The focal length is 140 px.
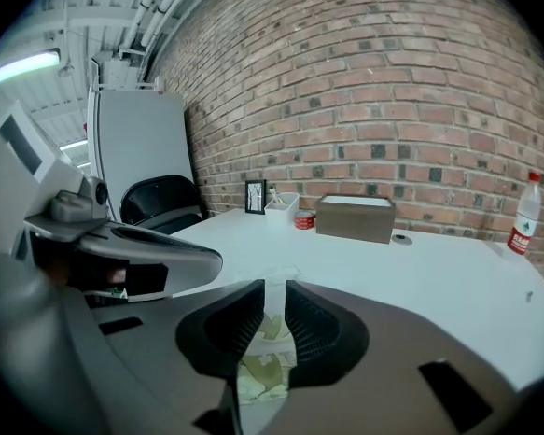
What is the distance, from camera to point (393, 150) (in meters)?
0.297

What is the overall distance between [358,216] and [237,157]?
0.571m

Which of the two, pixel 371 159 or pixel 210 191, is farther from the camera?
pixel 210 191

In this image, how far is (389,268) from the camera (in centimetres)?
21.9

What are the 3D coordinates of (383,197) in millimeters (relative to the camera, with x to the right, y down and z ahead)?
(333, -59, 354)

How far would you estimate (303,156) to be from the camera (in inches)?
18.07

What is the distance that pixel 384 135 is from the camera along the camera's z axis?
0.296 meters

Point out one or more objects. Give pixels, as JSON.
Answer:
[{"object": "green wet wipe pack", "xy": [264, 371]}]

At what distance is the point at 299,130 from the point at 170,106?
0.780 meters

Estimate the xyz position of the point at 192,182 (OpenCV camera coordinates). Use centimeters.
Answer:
(-46.9, -20.5, 76.0)

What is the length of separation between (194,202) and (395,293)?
937mm

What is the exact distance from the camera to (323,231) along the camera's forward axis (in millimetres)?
378

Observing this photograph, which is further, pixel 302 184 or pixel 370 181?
pixel 302 184

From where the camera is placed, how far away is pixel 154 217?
60.0 cm

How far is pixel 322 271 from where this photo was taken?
25.6 cm

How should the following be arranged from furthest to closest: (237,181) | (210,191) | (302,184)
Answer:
(210,191), (237,181), (302,184)

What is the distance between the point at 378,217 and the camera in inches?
11.07

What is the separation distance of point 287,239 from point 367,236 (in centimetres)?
21.0
